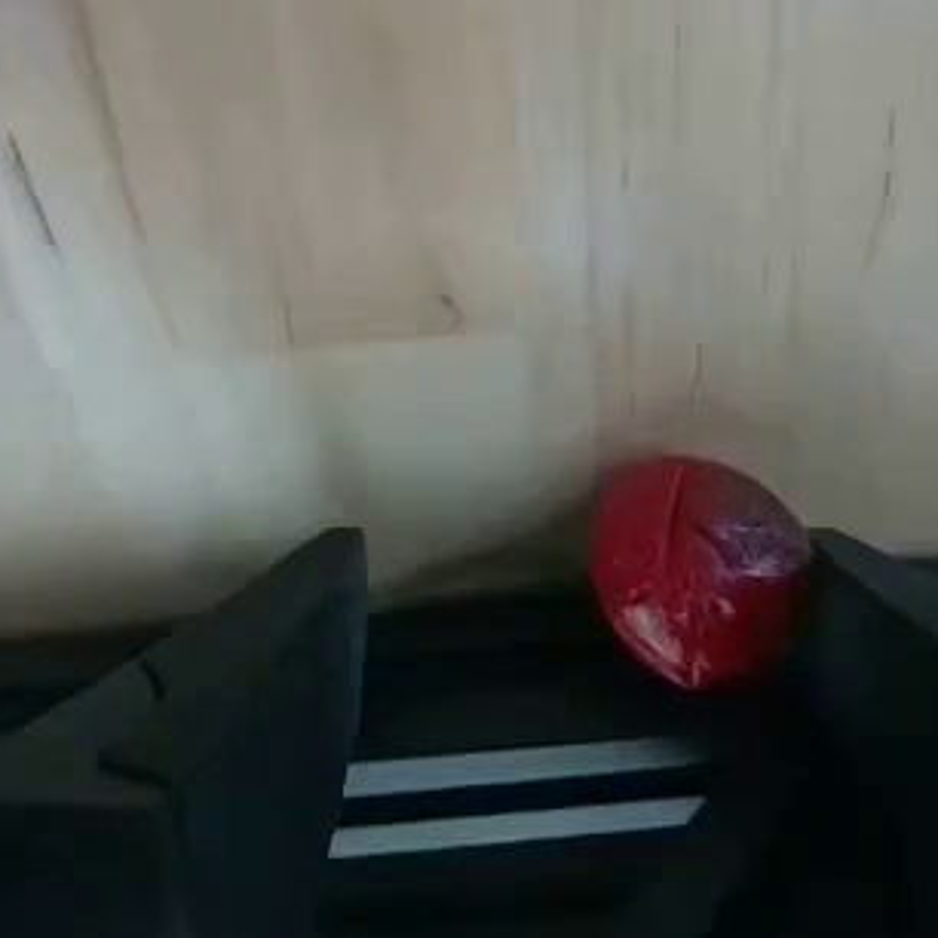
the small red berry near <700, 568> breadth - 2.1 centimetres
